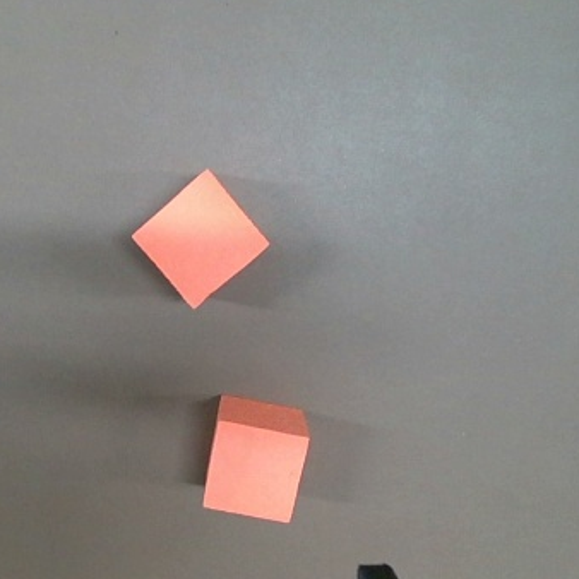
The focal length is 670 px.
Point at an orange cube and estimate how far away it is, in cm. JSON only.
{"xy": [262, 439], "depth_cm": 42.4}
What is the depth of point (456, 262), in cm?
45.1
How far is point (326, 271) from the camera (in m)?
0.46
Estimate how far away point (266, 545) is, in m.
0.50
